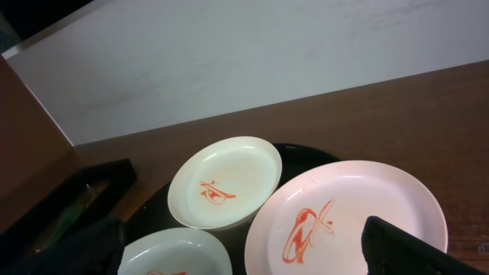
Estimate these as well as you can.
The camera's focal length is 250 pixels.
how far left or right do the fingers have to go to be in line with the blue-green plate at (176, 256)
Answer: left: 3.3 inches
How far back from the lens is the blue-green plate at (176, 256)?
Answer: 12.2 inches
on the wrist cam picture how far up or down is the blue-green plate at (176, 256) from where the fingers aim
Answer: down: 7.6 inches
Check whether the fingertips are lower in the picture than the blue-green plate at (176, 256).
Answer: no
